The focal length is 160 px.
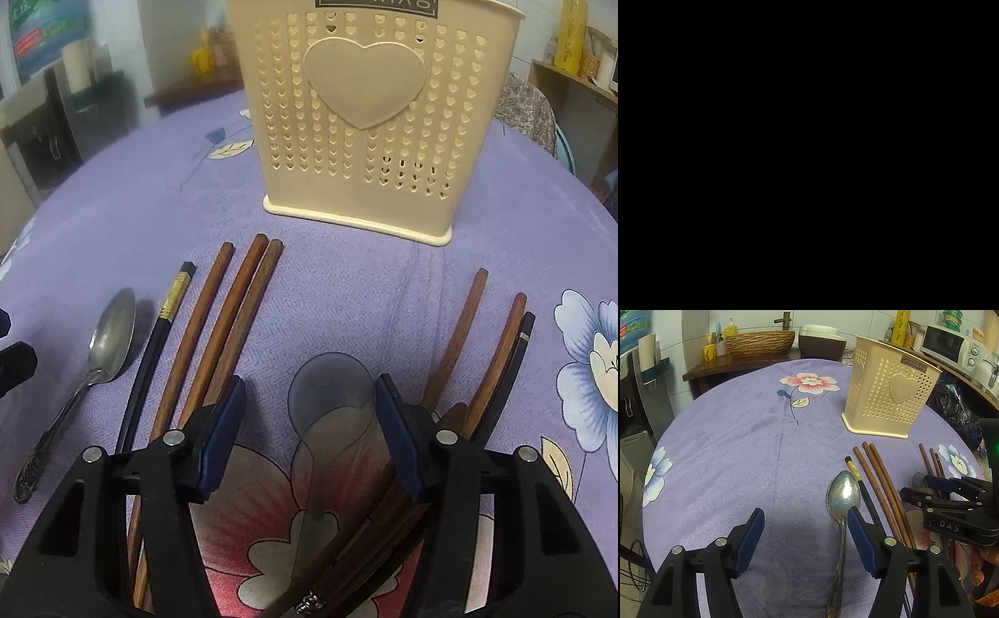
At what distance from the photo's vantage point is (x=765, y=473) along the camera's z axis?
0.606 ft

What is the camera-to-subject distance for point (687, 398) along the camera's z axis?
0.67 meters

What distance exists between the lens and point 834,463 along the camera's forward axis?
0.681 feet

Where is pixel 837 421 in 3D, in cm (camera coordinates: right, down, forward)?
(4.8, -7.6, 27.7)

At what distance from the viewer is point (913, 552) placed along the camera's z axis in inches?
2.59

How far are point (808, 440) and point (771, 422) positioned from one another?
7.0 centimetres

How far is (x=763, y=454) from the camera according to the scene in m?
0.20

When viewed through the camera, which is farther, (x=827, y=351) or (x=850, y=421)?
(x=827, y=351)

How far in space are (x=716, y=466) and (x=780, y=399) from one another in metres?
0.19

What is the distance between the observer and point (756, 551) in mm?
125

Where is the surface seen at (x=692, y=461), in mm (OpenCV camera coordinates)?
(-160, -4, 181)

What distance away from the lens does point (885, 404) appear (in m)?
0.22

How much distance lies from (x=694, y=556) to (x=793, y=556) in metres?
0.09

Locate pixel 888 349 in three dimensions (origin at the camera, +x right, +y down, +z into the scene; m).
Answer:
(0.101, -0.146, 0.152)

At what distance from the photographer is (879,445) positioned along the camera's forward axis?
245 millimetres

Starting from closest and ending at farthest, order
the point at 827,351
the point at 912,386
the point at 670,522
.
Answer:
1. the point at 670,522
2. the point at 912,386
3. the point at 827,351

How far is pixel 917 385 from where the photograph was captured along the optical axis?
0.620ft

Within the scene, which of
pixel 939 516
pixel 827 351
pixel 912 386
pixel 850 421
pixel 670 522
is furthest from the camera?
pixel 827 351

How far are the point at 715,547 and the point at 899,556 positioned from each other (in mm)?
91

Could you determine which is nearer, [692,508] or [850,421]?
[692,508]

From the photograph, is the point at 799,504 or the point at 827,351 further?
the point at 827,351

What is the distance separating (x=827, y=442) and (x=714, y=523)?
179 millimetres

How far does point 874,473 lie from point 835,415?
0.447ft
